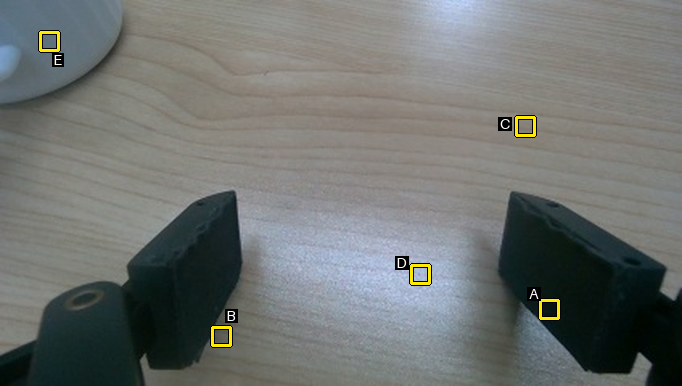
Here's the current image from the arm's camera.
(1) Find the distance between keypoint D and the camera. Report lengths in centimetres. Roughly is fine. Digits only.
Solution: 10
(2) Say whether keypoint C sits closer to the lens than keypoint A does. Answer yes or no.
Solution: No.
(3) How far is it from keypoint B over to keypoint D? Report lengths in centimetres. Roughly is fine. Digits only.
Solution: 6
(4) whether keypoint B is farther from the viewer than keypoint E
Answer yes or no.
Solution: No.
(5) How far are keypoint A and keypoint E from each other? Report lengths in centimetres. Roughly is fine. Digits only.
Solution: 17
